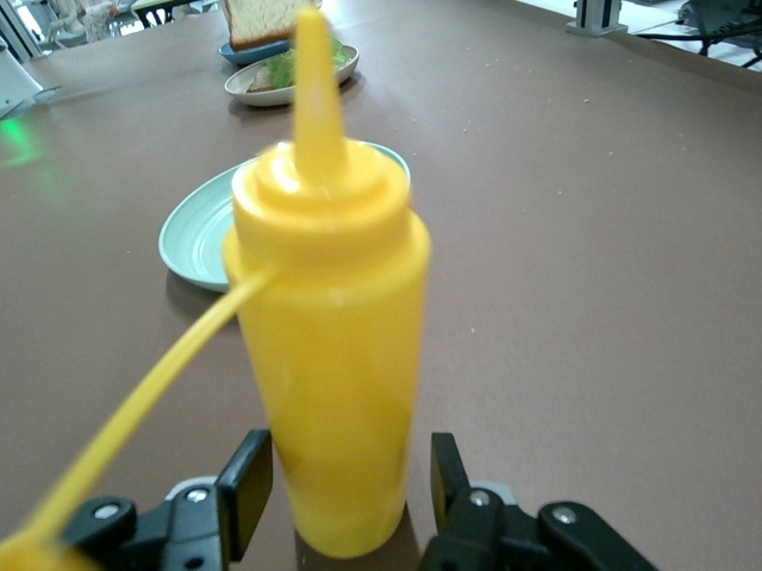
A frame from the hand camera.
(1) lateral offset of the mint-green plate at (197, 226) from the gripper fingers?
Solution: left: 14.1 cm
(2) Under 4 cm from my fingertips to the yellow squeeze bottle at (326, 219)?
Solution: no
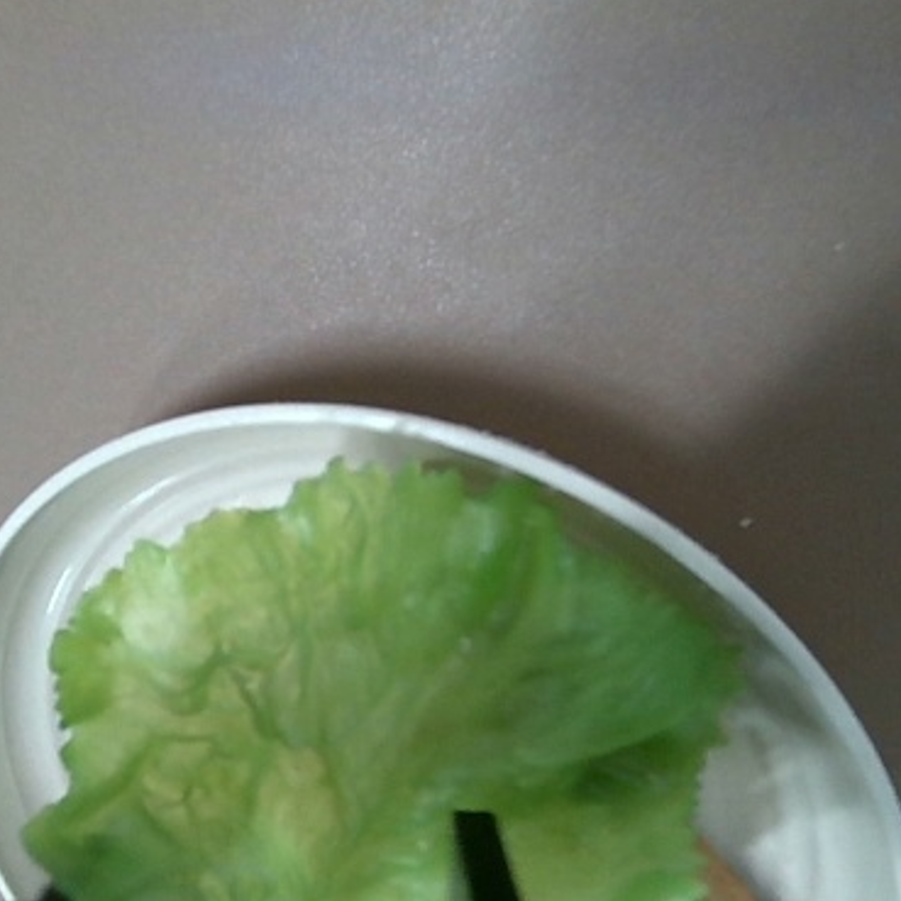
(3) lateral offset of the lettuce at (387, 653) from the gripper fingers?
Solution: right: 1.4 cm
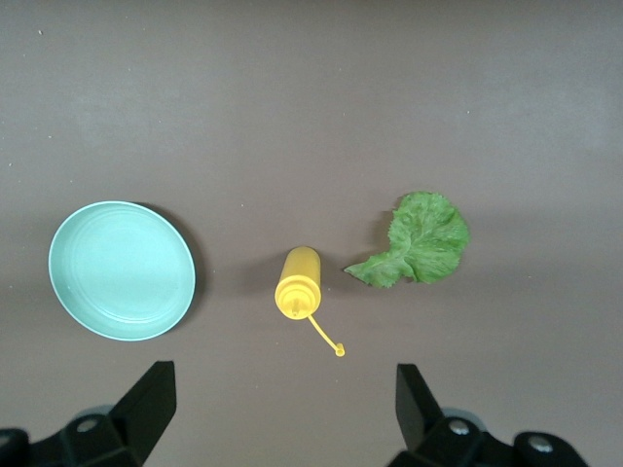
(4) lateral offset of the green lettuce leaf from the gripper fingers?
Solution: right: 16.9 cm
